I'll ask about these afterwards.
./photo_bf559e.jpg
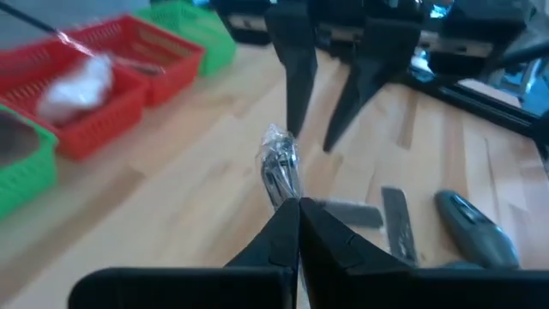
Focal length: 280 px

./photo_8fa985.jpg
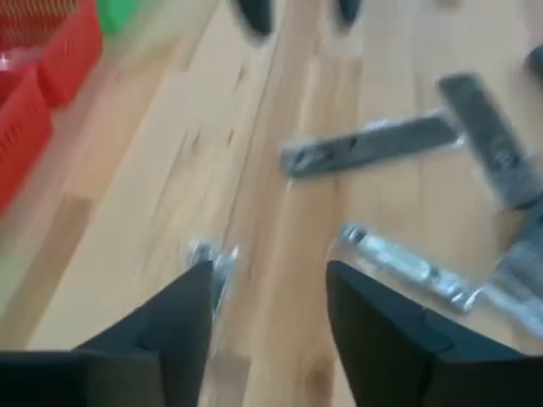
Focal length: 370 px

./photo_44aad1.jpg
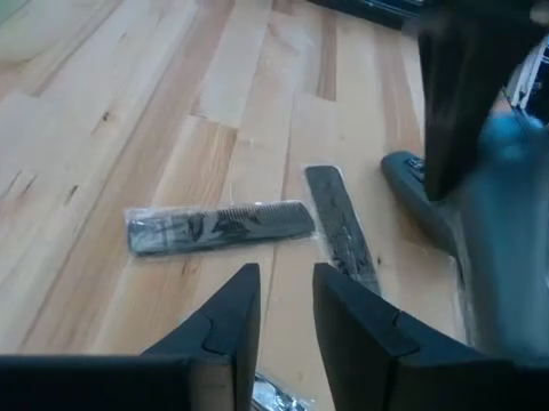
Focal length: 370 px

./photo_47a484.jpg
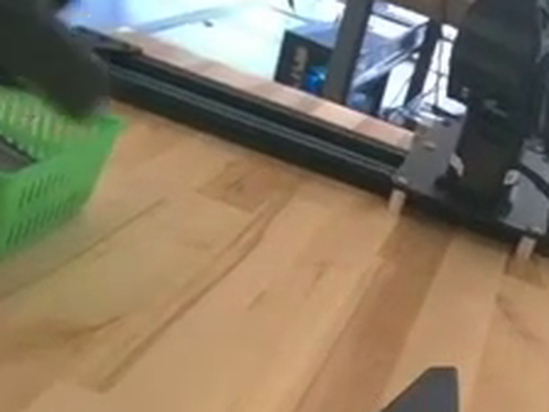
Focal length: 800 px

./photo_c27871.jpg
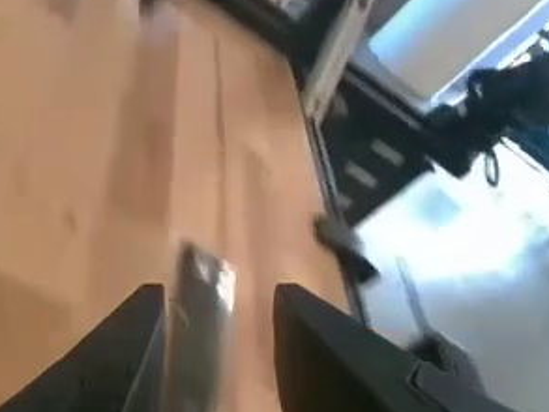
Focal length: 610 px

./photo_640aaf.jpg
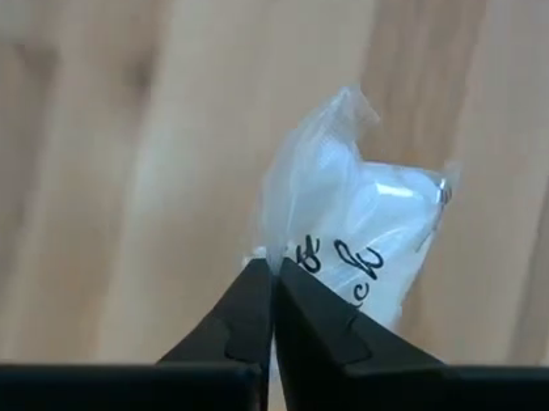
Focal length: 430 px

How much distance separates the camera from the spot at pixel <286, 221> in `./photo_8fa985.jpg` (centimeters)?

24.3

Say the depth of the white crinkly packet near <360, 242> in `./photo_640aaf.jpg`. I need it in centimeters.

14.1

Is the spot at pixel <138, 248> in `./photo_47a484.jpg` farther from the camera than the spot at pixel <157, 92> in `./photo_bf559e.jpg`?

yes

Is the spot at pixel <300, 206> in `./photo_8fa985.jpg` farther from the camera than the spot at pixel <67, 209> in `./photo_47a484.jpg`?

no

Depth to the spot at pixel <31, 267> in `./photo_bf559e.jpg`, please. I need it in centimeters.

21.8

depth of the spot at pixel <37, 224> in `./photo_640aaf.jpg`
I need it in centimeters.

18.2

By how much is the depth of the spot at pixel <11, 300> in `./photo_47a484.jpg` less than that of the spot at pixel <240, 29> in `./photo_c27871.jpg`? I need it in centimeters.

21.6

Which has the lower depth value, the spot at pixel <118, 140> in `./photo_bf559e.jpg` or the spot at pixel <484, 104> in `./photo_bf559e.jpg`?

spot at pixel <118, 140> in `./photo_bf559e.jpg`

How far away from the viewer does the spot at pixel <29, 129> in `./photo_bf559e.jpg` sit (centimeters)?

24.3

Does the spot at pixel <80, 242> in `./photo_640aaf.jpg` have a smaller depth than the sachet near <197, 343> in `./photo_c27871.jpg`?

yes

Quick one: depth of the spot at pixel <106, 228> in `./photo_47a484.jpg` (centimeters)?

50.2

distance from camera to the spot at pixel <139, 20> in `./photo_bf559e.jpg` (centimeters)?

41.7

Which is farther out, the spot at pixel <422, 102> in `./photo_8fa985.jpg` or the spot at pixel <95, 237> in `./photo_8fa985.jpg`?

spot at pixel <422, 102> in `./photo_8fa985.jpg`

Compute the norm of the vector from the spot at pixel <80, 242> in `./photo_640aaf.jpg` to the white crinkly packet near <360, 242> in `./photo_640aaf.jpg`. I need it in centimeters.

12.2

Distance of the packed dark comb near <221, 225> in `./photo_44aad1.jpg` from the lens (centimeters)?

25.0

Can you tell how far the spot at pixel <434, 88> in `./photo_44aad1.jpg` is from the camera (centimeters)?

15.5

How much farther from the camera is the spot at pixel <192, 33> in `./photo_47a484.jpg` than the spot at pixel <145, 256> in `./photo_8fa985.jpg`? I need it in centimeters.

337.3

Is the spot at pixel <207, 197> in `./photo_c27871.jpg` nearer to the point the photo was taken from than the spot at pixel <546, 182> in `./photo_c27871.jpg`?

yes

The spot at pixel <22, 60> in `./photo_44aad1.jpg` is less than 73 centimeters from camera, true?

yes

